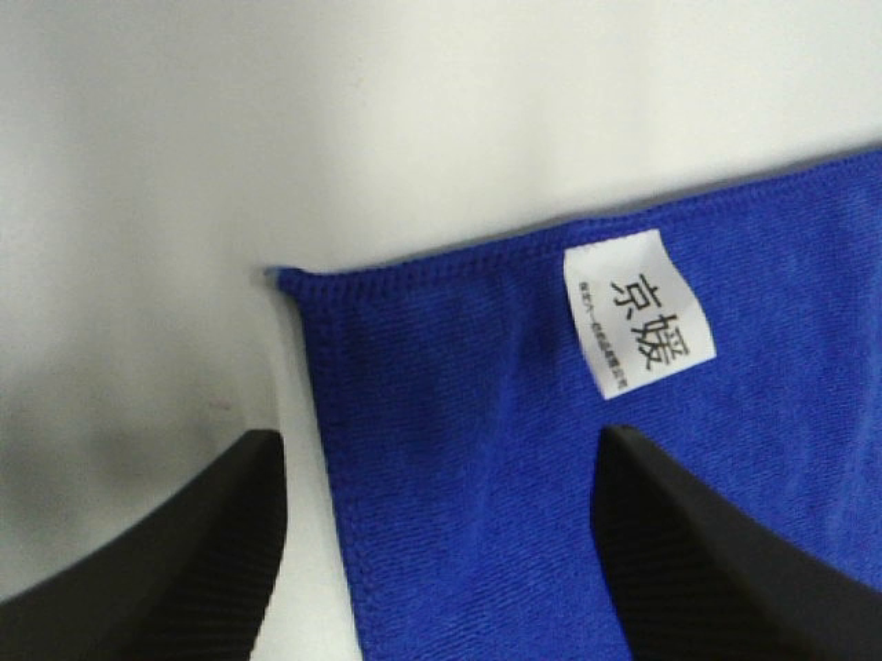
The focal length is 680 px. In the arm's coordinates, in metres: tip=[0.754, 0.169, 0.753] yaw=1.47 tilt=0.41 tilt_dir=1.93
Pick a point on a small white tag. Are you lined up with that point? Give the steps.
Small white tag: at (637, 314)
Where the gripper would land: (405, 442)
Gap right in the image ≈ 0.050 m
Gap up in the image ≈ 0.025 m
Image right, in the arm's axes = (cos(yaw), sin(yaw)) = (cos(1.47), sin(1.47)) = (0.101, 0.995)
Image up, in the arm's axes = (-sin(yaw), cos(yaw)) = (-0.995, 0.101)
Move = gap right × image right + gap up × image up = 0.050 × (0.101, 0.995) + 0.025 × (-0.995, 0.101) = (-0.020, 0.052) m
New position = tip + move = (0.754, 0.169) + (-0.020, 0.052) = (0.734, 0.221) m
Distance to move = √((-0.020)² + 0.052²) = 0.056 m
Lined up (within 0.02 m)? 0.056 ≥ 0.02, so no
